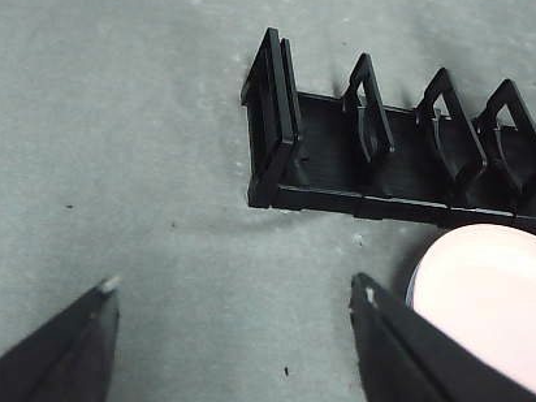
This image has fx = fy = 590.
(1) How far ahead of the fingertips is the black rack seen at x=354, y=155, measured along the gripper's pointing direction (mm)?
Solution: Approximately 357 millimetres.
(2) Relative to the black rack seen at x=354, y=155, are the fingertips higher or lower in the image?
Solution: The fingertips are lower in the image.
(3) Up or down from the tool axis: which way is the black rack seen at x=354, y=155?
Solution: Shift down.
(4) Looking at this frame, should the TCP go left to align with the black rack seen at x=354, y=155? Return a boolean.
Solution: False
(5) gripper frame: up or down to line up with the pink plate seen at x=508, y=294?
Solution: Move the gripper down.
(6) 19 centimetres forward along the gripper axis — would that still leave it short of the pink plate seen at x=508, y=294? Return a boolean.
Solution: True
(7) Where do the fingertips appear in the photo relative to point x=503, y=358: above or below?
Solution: The fingertips appear above point x=503, y=358 in the photo.
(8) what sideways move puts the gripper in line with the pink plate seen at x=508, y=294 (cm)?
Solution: Maybe 20.6 centimetres right.
